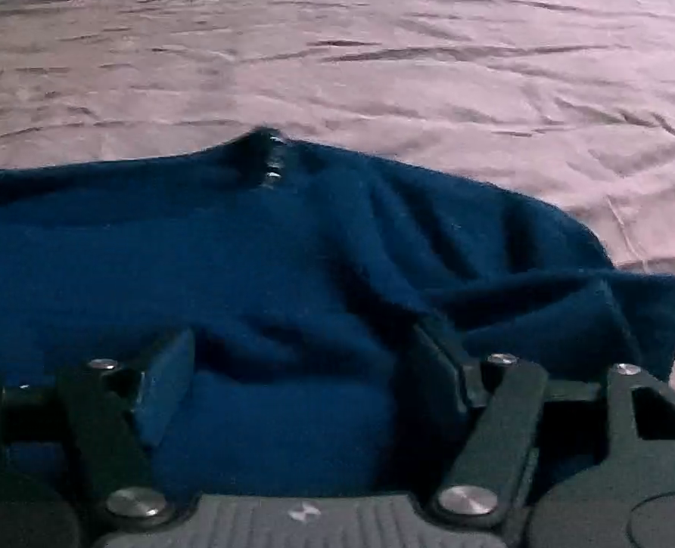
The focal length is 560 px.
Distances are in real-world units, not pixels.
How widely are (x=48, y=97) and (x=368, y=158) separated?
0.792ft

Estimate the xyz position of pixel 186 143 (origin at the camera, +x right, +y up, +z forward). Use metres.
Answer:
(-0.075, 0.064, 0.267)

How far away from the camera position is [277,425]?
12.9 centimetres

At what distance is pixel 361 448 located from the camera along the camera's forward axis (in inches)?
4.94

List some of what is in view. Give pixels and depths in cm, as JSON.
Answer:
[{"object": "bed sheet", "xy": [537, 76], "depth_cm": 28.3}]

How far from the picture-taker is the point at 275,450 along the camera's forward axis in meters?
0.123

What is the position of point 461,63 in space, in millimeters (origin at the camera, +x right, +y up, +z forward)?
(72, 118, 301)

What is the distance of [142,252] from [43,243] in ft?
0.122

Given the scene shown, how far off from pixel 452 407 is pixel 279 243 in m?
0.104

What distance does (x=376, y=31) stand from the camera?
343mm

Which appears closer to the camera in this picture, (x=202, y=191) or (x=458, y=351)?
(x=458, y=351)

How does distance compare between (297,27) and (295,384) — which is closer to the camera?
(295,384)

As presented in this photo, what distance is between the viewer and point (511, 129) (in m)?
0.247

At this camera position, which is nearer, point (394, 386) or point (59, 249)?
point (394, 386)

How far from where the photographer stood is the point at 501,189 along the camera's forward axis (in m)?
0.206

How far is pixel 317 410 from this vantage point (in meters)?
0.132

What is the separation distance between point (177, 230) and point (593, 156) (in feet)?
0.578

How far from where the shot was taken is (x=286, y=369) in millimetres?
143
